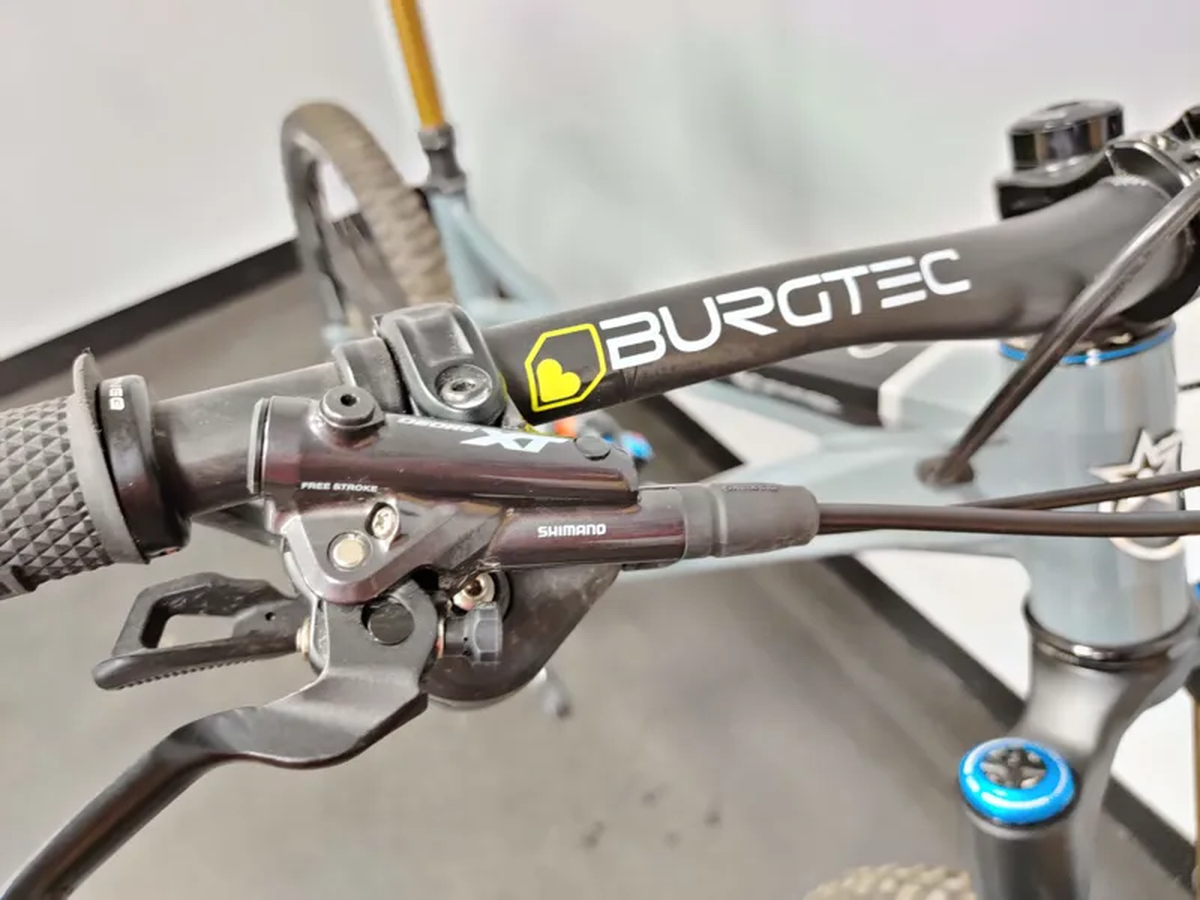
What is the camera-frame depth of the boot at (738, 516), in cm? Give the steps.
Edges: (683, 521), (819, 514)
True size across the line of sight ≈ 2.6 cm
Apparent size = √((819 - 683)² + (521 - 514)²) = 136 px
Focal length ≈ 930 px
Depth = focal length × true size / apparent size = 930 × 2.6 / 136 = 17.8 cm
